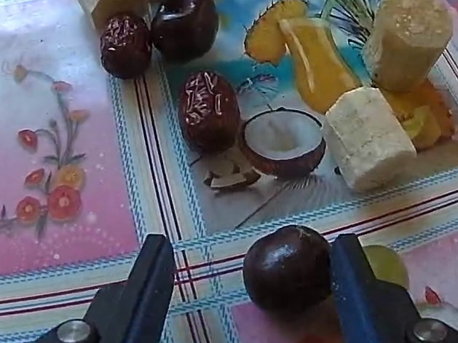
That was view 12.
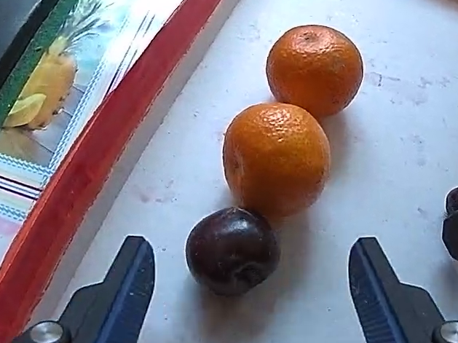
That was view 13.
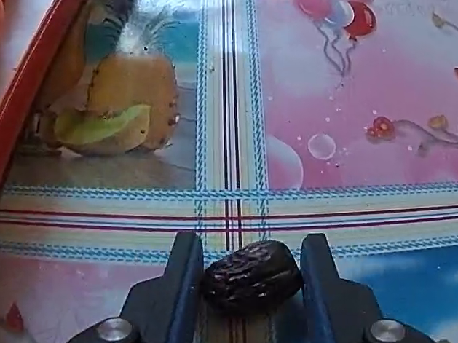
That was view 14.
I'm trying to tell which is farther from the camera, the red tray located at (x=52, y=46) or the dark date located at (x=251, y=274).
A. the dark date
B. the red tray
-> B
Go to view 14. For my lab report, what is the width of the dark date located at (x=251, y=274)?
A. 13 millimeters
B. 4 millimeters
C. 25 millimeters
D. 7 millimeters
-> C
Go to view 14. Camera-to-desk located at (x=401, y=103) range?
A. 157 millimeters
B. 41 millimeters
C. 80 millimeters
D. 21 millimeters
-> A
